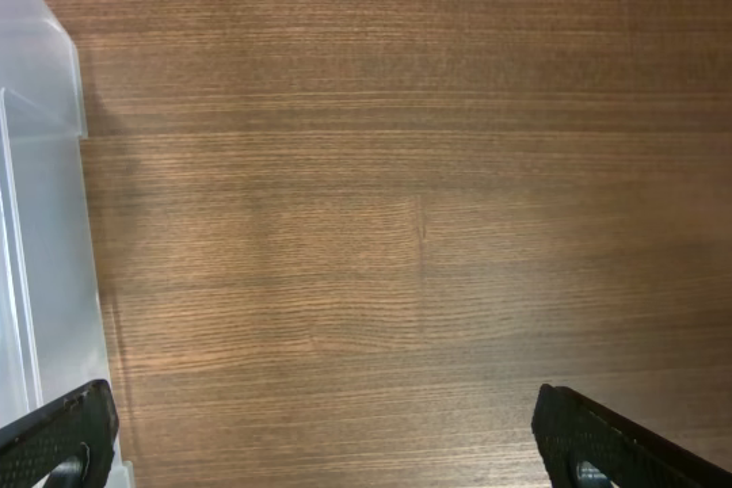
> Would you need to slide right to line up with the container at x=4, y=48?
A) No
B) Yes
A
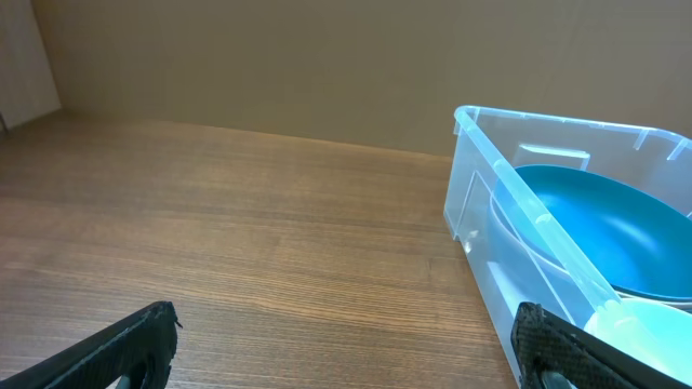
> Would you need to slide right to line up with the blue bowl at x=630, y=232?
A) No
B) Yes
B
